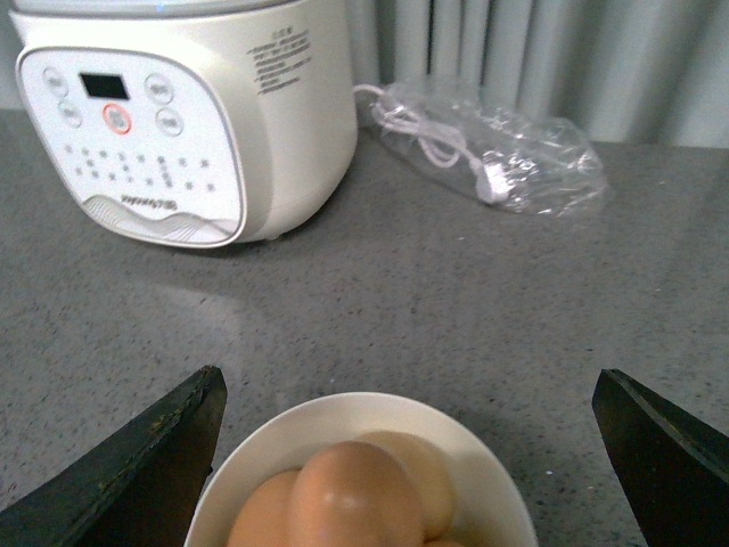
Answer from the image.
### What forward distance along the gripper's pointing direction separates the fingertips from the white bowl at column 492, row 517?
Roughly 2.4 cm.

### Estimate the sideways and vertical offset of the white bowl from the gripper's line of sight.
3.9 cm right, then 8.9 cm down.

